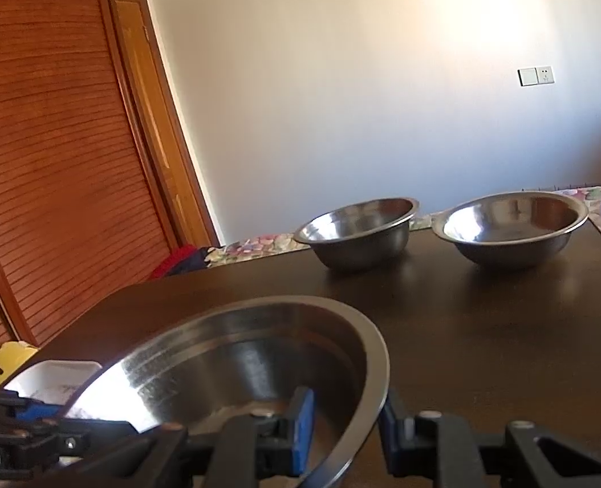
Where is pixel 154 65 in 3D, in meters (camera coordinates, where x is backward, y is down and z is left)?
(-2.221, -1.053, 0.863)

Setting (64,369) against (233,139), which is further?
(233,139)

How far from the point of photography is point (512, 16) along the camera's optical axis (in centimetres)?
158.7

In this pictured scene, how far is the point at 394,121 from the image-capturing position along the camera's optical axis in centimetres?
198.8

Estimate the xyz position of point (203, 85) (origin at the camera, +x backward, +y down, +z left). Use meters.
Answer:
(-2.286, -0.922, 0.571)

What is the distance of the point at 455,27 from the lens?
1.714 m

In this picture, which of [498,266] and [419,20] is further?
[419,20]

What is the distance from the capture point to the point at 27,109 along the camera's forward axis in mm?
975

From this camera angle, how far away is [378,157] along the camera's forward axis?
2.078 m

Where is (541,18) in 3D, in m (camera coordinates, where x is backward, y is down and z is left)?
(-1.533, -1.100, -1.063)

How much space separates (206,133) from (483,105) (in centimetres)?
151.2

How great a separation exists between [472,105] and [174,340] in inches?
77.48

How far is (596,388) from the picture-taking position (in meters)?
0.159

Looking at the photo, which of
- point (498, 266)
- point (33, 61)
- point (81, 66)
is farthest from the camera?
point (81, 66)

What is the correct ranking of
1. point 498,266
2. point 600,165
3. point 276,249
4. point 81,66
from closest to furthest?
point 498,266
point 81,66
point 276,249
point 600,165

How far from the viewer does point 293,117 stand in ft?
7.108

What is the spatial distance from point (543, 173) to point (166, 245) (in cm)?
169.9

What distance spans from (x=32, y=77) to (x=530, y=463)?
1.357 m

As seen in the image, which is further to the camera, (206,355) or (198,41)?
(198,41)

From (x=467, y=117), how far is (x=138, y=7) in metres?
1.949

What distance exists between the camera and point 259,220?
8.074 feet

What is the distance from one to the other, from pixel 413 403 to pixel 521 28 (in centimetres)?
201.2

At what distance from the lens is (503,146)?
182.1 cm
